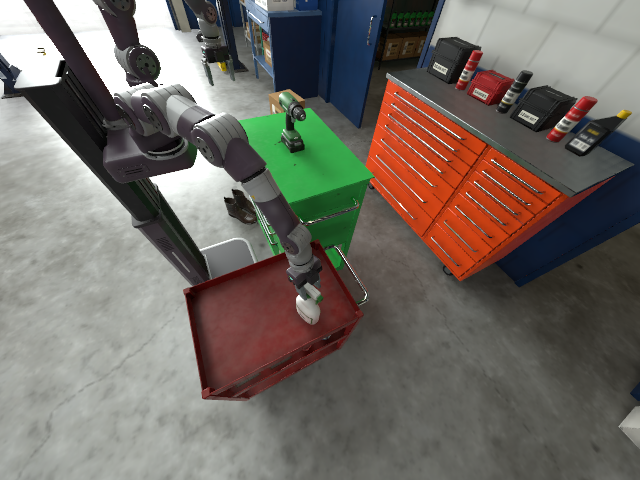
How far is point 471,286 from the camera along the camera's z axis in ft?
6.146

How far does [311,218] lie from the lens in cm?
107.1

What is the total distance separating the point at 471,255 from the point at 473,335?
58.9cm

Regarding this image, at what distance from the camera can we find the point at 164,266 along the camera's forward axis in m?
1.814

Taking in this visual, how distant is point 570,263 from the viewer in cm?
206.9

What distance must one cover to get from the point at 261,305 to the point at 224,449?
926 mm

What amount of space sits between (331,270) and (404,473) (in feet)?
3.833

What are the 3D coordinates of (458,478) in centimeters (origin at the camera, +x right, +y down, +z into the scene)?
(73.1, 125.9, 120.7)

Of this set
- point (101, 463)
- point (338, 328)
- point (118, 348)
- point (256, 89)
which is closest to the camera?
point (338, 328)

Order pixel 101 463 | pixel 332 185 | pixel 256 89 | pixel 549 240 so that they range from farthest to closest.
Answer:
pixel 256 89 → pixel 549 240 → pixel 101 463 → pixel 332 185

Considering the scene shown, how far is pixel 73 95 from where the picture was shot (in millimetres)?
616

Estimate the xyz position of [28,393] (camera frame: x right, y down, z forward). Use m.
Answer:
(-1.664, 0.876, 1.306)

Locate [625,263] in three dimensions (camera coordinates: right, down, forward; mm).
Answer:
(2813, 216, 2106)

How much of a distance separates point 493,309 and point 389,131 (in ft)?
5.318

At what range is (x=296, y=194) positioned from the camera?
95.1 cm

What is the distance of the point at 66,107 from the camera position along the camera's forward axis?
59.7cm

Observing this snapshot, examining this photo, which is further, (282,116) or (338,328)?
(282,116)

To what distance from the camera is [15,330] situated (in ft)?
4.883

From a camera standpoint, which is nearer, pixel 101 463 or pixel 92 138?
pixel 92 138

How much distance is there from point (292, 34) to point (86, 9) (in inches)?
278.45

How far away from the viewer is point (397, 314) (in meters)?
1.701

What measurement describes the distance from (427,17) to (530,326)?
17.954ft

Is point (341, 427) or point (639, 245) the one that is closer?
point (341, 427)
